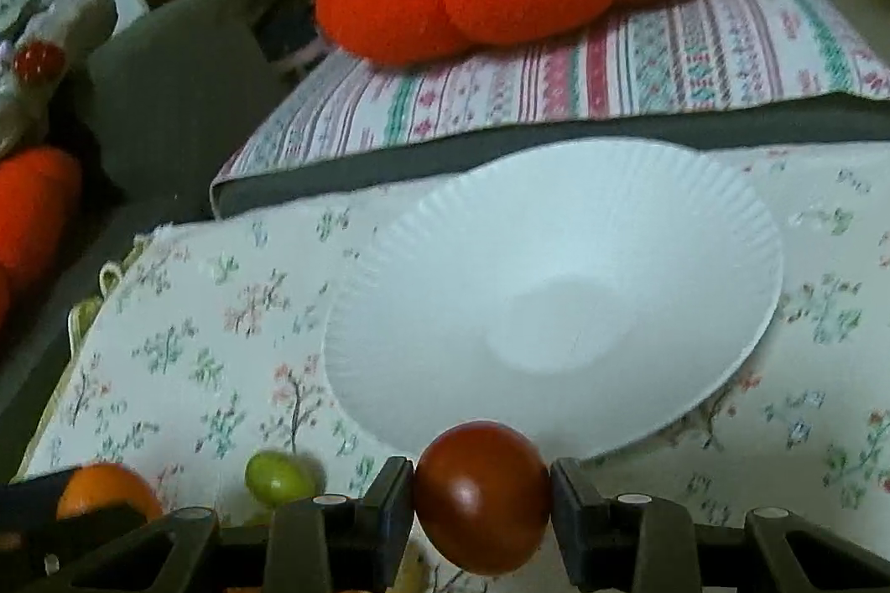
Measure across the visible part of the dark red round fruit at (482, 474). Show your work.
Actual size ≈ 3.5 cm
Endpoints: (482, 421), (482, 574)
Apparent size = 574 − 421 = 153 px
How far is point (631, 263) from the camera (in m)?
0.307
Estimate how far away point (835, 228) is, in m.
0.296
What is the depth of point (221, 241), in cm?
44.5
